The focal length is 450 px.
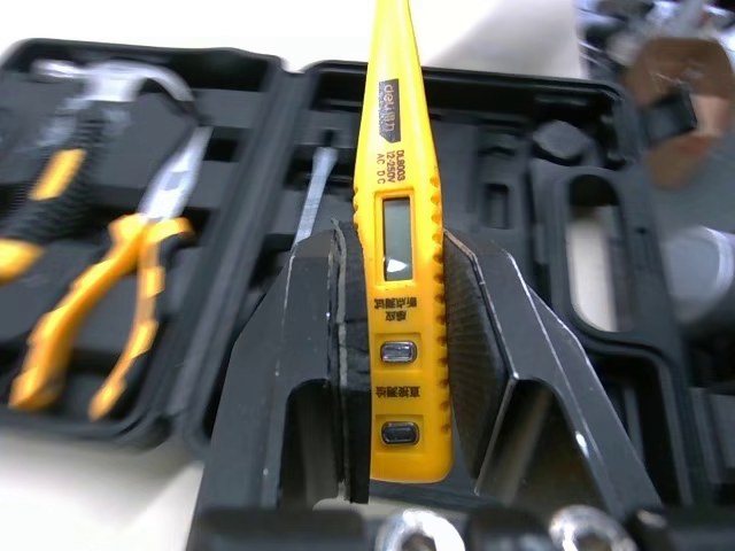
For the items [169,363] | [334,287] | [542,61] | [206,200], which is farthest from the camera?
[542,61]

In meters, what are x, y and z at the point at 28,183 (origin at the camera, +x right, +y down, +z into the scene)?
(-0.176, -0.048, 0.231)

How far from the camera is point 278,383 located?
0.06 meters

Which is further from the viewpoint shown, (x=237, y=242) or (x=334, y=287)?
(x=237, y=242)

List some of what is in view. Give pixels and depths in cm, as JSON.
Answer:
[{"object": "yellow tester pen", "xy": [395, 287], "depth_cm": 8.2}]

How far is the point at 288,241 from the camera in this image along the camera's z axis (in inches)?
8.55

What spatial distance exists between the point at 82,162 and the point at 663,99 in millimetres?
304

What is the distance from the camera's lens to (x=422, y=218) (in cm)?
8.6

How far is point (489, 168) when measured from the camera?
0.25m

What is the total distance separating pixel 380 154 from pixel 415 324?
1.40 inches

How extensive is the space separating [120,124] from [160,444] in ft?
0.57

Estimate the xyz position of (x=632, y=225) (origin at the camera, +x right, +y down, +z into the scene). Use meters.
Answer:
(0.122, -0.023, 0.204)

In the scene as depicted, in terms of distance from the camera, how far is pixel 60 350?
0.19 metres

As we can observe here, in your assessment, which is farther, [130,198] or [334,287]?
[130,198]

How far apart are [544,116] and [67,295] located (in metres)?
0.27

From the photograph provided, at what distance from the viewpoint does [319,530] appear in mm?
44

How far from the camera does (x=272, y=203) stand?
223mm

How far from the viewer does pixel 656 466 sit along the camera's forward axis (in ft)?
0.55
